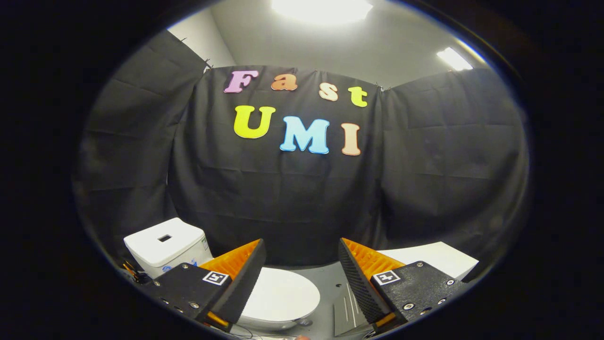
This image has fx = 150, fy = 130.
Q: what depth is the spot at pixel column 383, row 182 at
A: 1.072 metres
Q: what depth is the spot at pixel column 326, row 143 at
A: 1.169 metres
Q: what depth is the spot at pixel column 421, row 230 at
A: 0.699 metres
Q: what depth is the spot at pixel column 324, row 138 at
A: 1.169 metres
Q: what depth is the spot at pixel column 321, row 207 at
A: 1.132 metres
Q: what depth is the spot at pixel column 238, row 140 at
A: 1.057 metres
